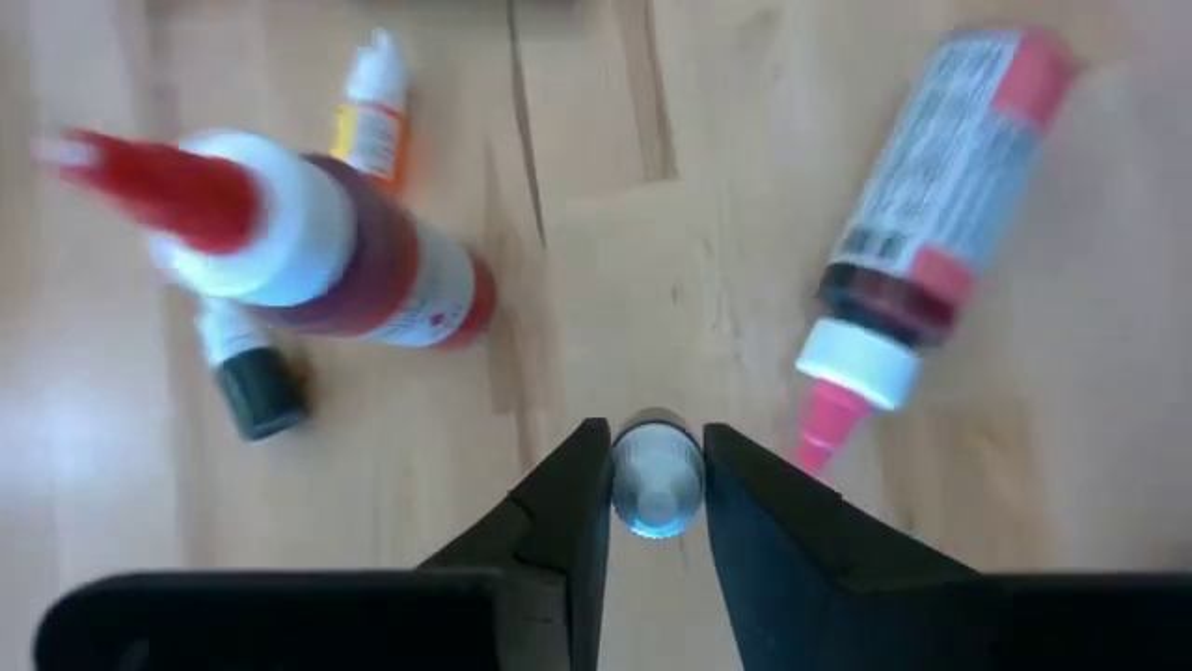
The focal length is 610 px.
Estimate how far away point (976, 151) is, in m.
0.142
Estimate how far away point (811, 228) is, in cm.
17.9
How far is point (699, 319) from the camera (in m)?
0.180
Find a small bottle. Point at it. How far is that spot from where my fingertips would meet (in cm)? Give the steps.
Where the fingertips would meet: pixel (657, 446), depth ≈ 11.0 cm
Small bottle: pixel (945, 187), depth ≈ 14.2 cm
Ahead = object depth − fingertip depth = 14.2 − 11.0 = 3.2 cm
Right of the fingertips ≈ 7.1 cm
Down from the fingertips ≈ -5.5 cm
Straight-line distance = √(ahead² + right² + down²) = √(3.2² + 7.1² + (-5.5)²) = 9.5 cm
